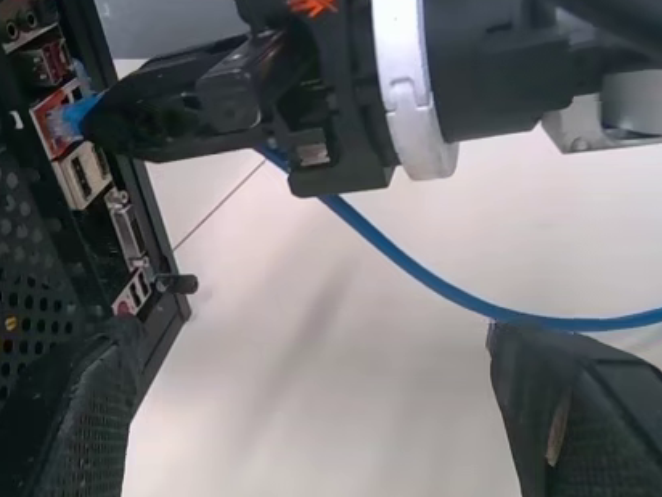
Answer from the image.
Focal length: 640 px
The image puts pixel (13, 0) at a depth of 8 inches.
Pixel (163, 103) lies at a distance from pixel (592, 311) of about 8 inches.
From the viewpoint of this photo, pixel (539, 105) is 6 inches away.
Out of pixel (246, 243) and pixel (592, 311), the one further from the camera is pixel (246, 243).
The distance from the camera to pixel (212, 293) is 13 inches.
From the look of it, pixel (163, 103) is 7 inches from the camera.
